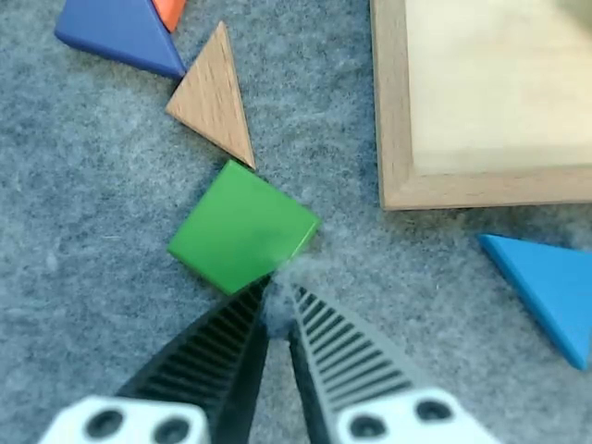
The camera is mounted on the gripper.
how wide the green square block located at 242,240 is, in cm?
Something like 3.3 centimetres.
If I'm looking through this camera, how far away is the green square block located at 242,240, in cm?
Approximately 12.9 centimetres.
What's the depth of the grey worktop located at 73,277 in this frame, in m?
It's roughly 0.141 metres from the lens.
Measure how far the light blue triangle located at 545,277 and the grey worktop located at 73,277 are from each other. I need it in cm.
Straight line: 14.9 centimetres.
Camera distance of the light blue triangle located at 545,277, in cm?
Estimated at 12.3 centimetres.
